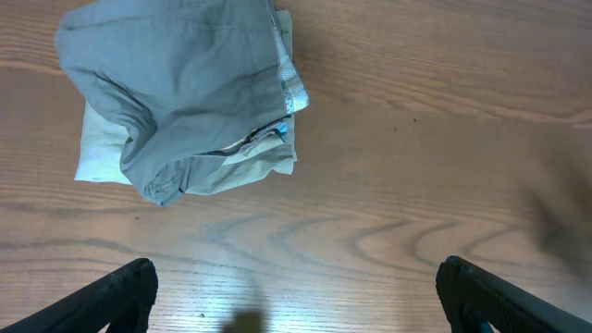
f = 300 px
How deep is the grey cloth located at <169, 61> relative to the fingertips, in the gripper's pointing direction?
Approximately 33.5 centimetres.

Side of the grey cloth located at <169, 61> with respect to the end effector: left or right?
Hmm, left.

